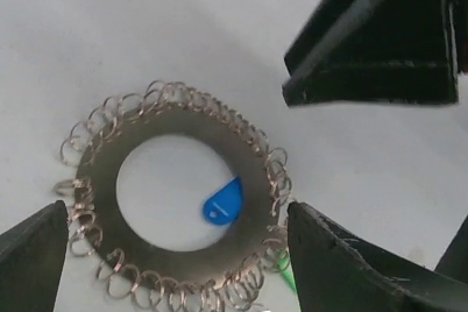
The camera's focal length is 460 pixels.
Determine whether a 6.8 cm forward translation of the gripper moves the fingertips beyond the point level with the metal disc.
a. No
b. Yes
b.
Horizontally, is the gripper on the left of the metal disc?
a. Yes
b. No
a.
